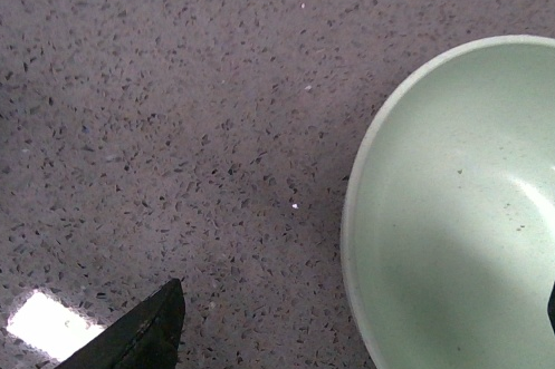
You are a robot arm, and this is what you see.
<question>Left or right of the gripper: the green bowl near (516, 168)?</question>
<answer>Right.</answer>
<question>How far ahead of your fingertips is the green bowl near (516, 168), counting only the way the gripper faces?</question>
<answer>8.6 centimeters.</answer>
